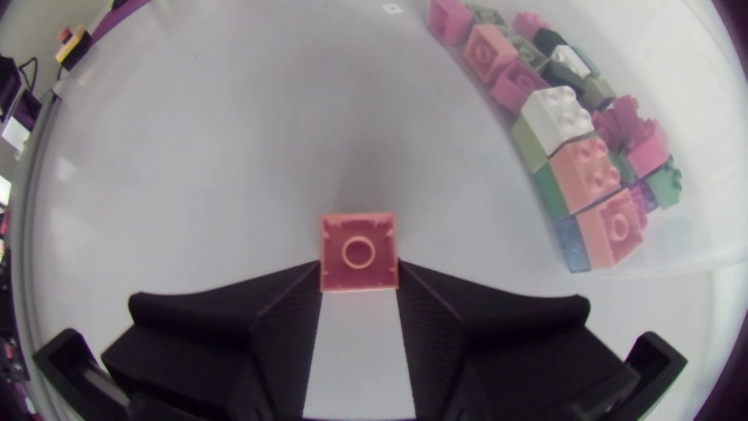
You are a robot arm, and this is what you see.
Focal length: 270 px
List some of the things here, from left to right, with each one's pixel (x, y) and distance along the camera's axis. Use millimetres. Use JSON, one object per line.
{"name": "green toy brick", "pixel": [482, 14], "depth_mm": 165}
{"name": "green toy brick", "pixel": [527, 143], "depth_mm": 133}
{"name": "green toy brick", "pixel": [545, 179], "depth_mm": 125}
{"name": "white toy brick", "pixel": [555, 116], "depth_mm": 104}
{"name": "blue toy brick", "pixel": [574, 252], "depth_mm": 110}

